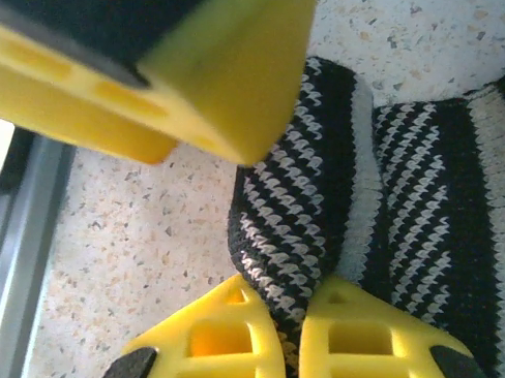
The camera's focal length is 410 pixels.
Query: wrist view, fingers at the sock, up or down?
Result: up
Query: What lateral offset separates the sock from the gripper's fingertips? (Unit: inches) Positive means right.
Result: +1.6
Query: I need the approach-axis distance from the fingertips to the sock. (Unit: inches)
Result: 0.5
